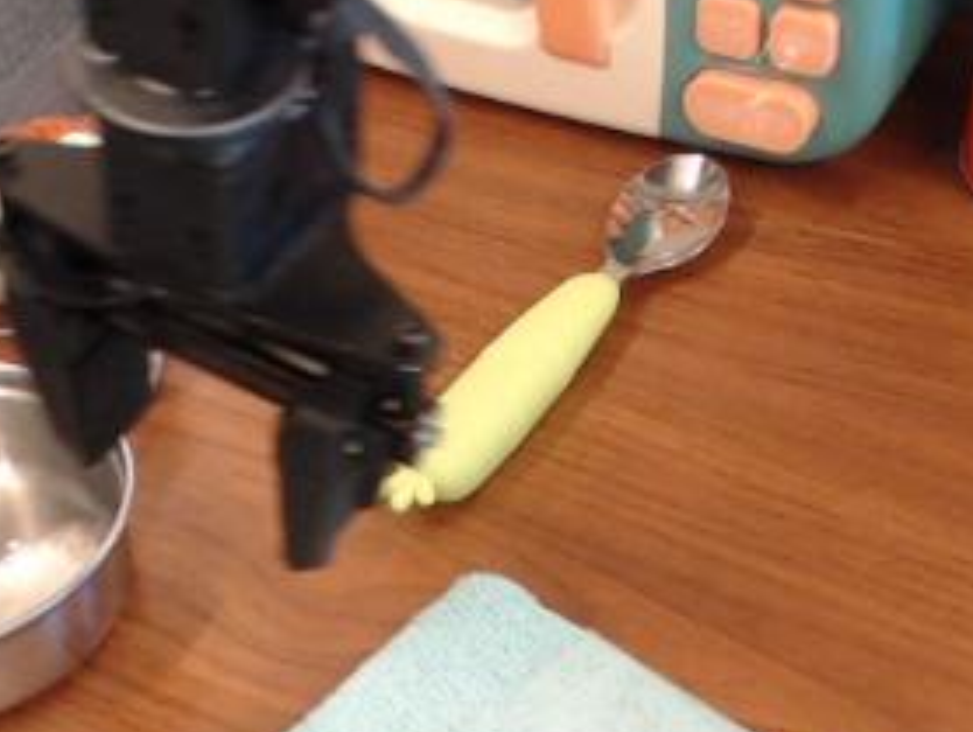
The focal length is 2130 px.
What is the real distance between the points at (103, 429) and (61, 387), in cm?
2.2
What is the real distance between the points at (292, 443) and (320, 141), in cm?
5.6
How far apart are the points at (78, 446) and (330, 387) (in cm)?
7.5
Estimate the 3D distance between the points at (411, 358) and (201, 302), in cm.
4.1
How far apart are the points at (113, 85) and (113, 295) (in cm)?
6.6
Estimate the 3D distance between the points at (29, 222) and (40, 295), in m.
0.01
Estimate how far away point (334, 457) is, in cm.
40.1
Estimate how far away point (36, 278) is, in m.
0.41
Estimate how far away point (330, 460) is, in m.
0.40
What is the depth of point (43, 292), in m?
0.41
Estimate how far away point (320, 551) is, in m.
0.43
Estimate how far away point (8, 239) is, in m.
0.42
